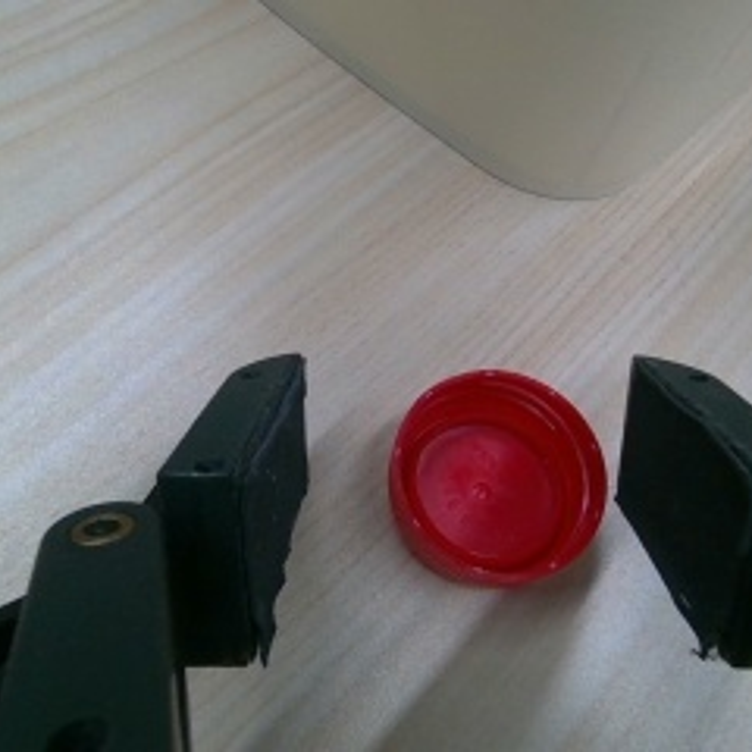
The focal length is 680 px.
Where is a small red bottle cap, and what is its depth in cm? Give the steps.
Pixel: (496, 474)
Edge pixels: (498, 371), (498, 584)
Apparent span = 584 − 371 = 213 px
True span ≈ 3.3 cm
Distance = focal length × true span / apparent span = 680 × 3.3 / 213 = 10.5 cm
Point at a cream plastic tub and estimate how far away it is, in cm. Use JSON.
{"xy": [565, 86], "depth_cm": 11.9}
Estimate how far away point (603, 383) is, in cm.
12.5
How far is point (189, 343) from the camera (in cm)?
11.6
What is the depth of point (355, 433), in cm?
11.3
